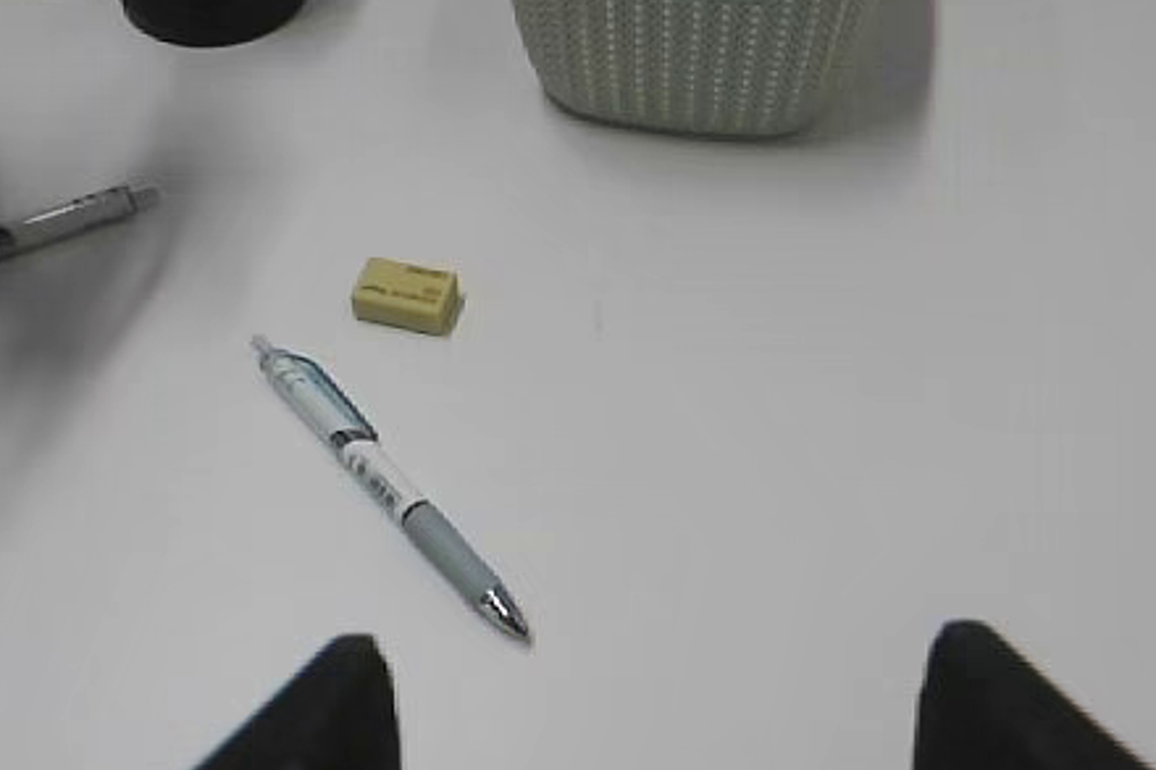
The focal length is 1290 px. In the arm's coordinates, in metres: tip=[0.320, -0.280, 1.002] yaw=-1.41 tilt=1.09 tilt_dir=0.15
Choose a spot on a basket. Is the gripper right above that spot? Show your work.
Basket: at (700, 24)
Spot straight below the gripper: below the image
Error right in the image ≈ 0.022 m
Error up in the image ≈ 0.351 m
Image right, in the arm's axes = (cos(yaw), sin(yaw)) = (cos(-1.41), sin(-1.41)) = (0.160, -0.987)
Image up, in the arm's axes = (-sin(yaw), cos(yaw)) = (0.987, 0.160)
Move = error right · image right + error up · image up = 0.022 · (0.160, -0.987) + 0.351 · (0.987, 0.160) = (0.350, 0.034) m
New position = tip + move = (0.320, -0.280) + (0.350, 0.034) = (0.670, -0.246) m
Distance to move = √(0.350² + 0.034²) = 0.352 m
Lined up (within 0.02 m)? 0.352 ≥ 0.02, so no
